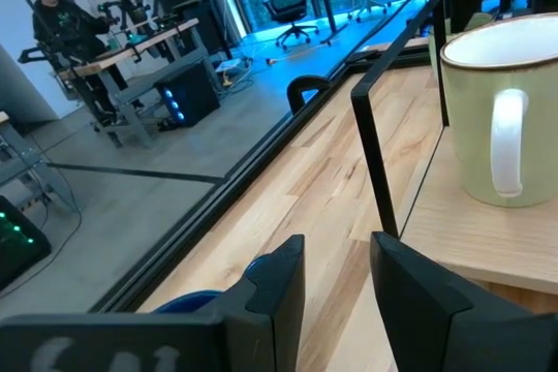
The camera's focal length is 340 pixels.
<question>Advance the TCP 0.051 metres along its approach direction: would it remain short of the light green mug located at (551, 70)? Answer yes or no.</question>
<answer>Yes.</answer>
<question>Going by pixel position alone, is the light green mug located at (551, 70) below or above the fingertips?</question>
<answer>Above.</answer>
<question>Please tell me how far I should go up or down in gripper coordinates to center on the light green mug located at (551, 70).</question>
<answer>0.055 metres up.</answer>
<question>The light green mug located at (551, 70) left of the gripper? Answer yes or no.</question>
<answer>No.</answer>
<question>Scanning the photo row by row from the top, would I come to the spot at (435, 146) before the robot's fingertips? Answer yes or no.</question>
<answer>Yes.</answer>
